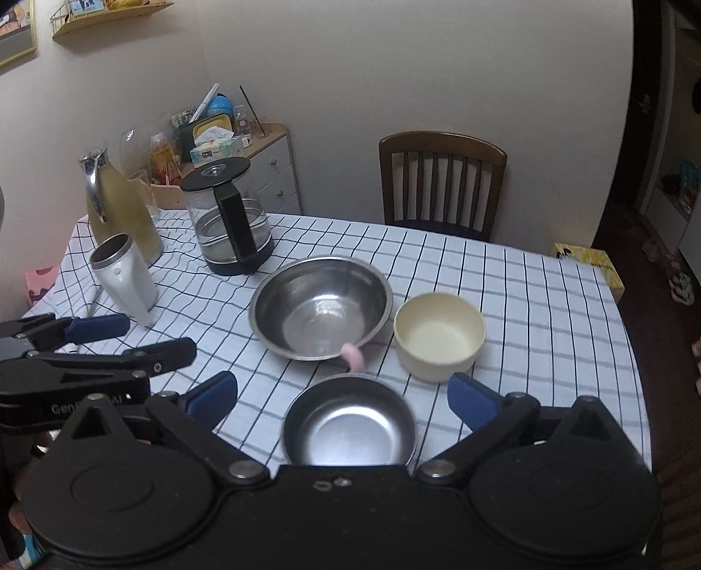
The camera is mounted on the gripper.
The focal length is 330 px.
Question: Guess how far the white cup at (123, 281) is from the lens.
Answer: 429 millimetres.

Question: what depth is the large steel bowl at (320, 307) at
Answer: 492 millimetres.

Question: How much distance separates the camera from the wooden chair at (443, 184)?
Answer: 1142 millimetres.

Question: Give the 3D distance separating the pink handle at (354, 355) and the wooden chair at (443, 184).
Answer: 1012 millimetres.

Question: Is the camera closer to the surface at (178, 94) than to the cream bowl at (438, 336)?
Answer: No.

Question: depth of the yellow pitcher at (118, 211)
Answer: 515 millimetres.

